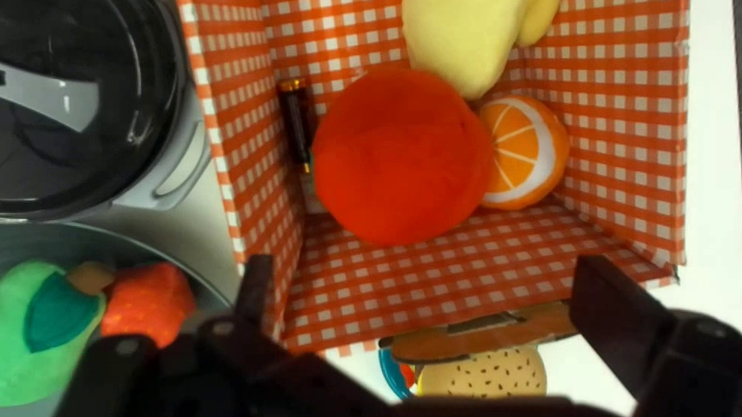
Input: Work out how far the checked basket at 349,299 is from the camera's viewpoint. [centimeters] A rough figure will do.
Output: About 25 cm
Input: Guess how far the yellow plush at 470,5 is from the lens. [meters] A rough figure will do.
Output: About 0.24 m
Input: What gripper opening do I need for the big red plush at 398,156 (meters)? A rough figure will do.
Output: About 0.08 m
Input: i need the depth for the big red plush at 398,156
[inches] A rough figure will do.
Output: About 9 in
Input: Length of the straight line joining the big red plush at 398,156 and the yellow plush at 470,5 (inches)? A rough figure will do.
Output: About 3 in
